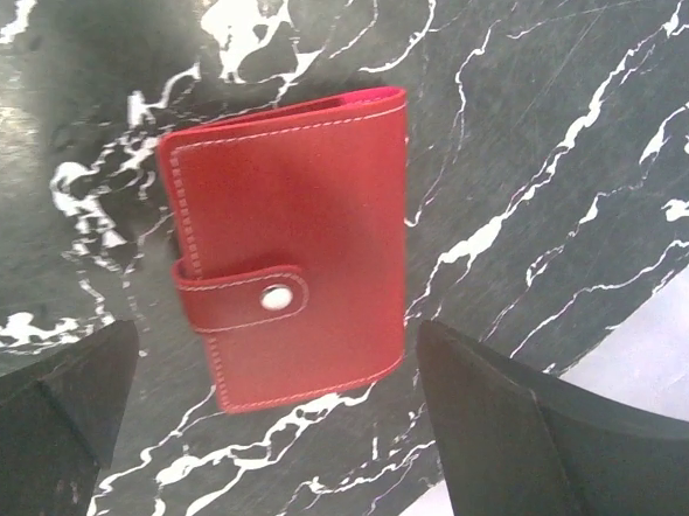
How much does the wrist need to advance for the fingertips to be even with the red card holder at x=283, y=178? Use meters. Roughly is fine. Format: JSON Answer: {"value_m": 0.03}
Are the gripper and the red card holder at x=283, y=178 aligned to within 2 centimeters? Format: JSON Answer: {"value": false}
